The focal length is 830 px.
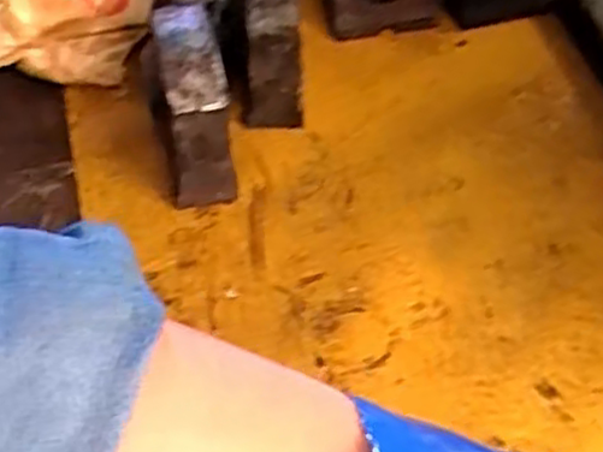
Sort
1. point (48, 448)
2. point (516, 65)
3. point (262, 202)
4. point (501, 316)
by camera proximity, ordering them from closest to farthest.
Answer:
point (48, 448) → point (501, 316) → point (262, 202) → point (516, 65)

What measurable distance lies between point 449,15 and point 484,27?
0.050 metres

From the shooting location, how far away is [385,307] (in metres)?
0.857

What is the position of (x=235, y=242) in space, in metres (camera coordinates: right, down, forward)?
(-0.072, 0.018, 0.895)

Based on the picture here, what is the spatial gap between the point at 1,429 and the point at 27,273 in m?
0.046

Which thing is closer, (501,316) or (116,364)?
(116,364)

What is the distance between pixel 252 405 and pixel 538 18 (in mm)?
928

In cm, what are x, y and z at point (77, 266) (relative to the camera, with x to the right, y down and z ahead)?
(-6.7, 1.2, 24.4)

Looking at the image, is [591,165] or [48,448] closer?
[48,448]

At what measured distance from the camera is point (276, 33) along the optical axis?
2.896 feet

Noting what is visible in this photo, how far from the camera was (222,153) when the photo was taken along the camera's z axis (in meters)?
0.866

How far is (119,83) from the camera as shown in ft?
3.365

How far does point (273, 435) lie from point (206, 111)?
599 millimetres

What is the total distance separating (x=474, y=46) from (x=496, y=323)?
1.250 ft

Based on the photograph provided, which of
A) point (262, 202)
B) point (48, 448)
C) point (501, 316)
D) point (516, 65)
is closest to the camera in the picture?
point (48, 448)

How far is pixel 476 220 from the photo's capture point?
0.908 meters

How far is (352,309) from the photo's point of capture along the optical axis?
2.813 ft

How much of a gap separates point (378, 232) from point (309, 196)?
92 millimetres

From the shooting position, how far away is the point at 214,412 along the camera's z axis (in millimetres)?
245

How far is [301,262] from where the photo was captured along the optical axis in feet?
2.887

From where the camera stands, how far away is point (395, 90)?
3.359 feet

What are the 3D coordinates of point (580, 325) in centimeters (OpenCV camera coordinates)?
(28.0, 10.0, 83.7)
